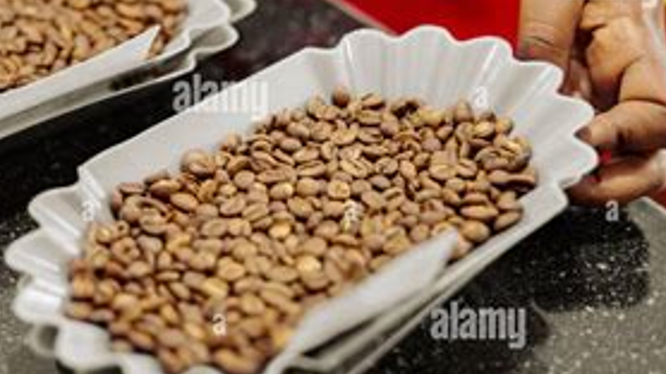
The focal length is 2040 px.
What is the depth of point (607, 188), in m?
0.807
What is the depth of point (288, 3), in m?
0.954
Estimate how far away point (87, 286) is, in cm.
73.3
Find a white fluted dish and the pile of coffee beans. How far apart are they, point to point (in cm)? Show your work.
White fluted dish: at (291, 89), depth ≈ 84.2 cm
Pile of coffee beans: at (288, 224), depth ≈ 77.3 cm
Difference across the image ≈ 5.2 cm
Depth difference = 84.2 - 77.3 = 6.9 cm
Total distance = √(difference across the image² + depth difference²) = √(5.2² + 6.9²) = 8.6 cm
